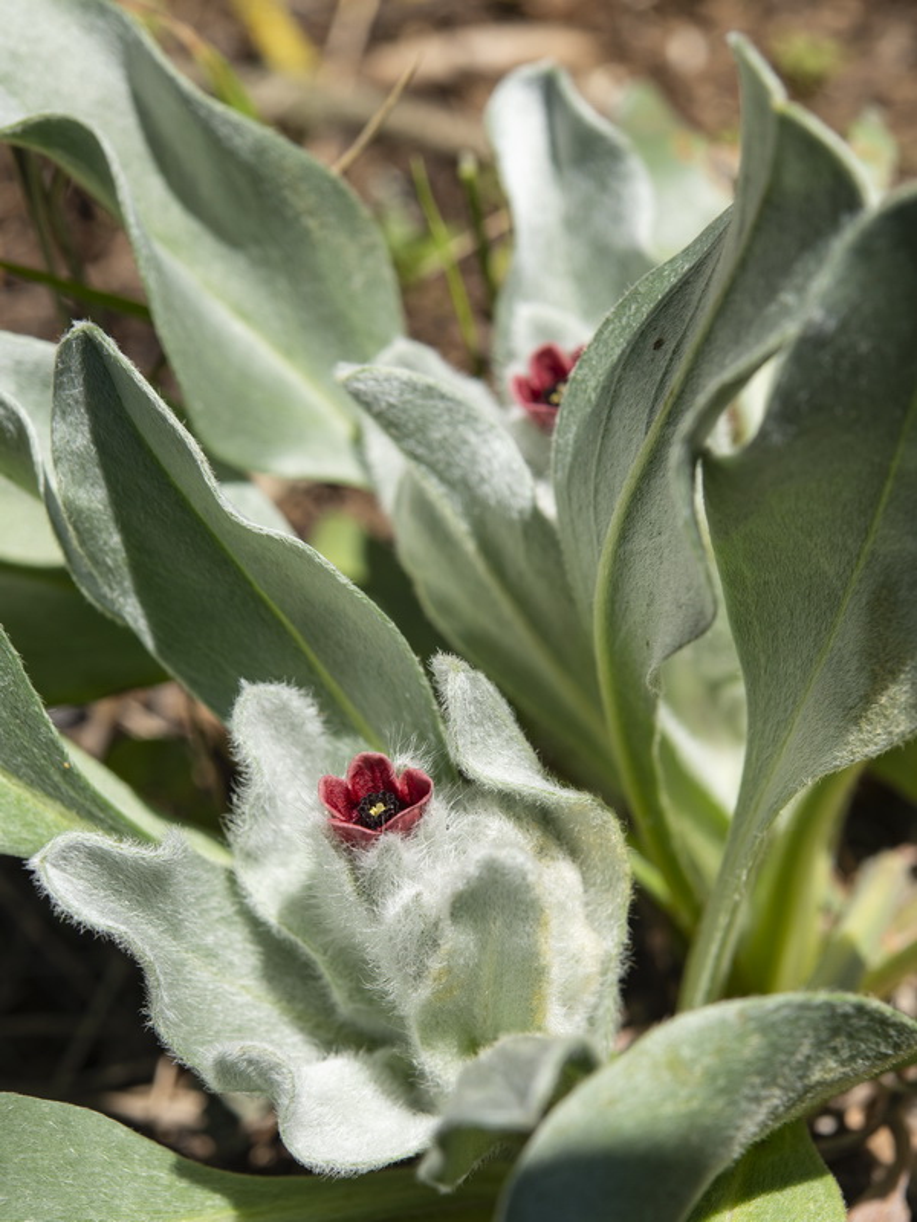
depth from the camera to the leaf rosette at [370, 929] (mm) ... 174
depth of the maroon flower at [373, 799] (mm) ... 172
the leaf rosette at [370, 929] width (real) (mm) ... 50
